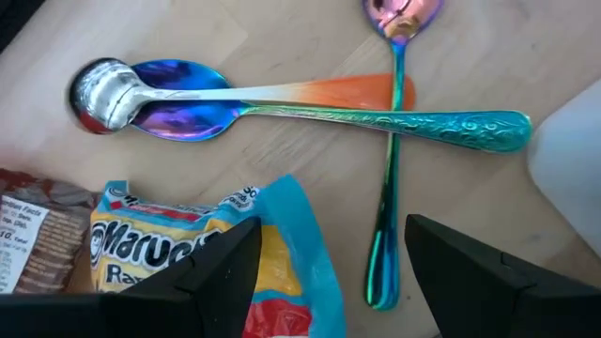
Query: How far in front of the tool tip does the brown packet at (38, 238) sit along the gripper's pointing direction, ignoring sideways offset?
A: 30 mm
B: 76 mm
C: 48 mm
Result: C
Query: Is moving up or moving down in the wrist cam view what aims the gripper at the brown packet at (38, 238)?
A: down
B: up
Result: A
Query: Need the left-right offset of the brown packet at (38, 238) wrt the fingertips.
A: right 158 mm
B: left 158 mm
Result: B
